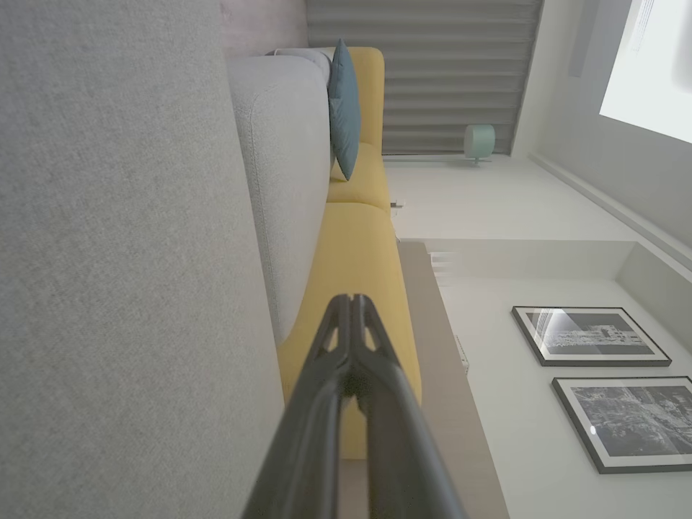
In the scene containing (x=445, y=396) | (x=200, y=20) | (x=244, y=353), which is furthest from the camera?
(x=445, y=396)

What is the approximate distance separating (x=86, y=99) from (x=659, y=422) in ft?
6.166

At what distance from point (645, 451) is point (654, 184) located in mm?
1831

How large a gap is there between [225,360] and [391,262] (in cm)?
104.0

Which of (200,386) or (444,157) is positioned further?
(444,157)

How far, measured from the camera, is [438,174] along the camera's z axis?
316.1cm

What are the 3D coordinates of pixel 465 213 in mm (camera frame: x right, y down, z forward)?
(820, -314, 2426)

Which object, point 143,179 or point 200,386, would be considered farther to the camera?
point 200,386

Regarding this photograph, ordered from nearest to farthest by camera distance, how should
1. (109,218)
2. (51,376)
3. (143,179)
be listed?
(51,376) < (109,218) < (143,179)

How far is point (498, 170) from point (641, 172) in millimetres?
1153

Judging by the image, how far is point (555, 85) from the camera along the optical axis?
336.9 cm

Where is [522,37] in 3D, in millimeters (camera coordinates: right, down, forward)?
(1618, -2039, 3232)

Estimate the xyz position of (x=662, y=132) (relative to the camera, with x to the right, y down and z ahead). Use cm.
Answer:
(202.9, -81.9, 218.8)

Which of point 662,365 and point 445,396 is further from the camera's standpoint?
point 662,365

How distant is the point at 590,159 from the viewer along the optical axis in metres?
2.871

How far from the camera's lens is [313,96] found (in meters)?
1.054

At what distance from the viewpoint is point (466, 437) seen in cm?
98.9

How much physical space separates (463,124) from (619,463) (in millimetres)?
3250

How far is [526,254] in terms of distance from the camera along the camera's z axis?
2.126m

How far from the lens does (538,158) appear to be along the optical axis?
3549 mm

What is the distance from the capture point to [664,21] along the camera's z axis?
2.266 metres

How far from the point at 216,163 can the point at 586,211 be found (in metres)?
2.842

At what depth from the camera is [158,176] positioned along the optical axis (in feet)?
0.722
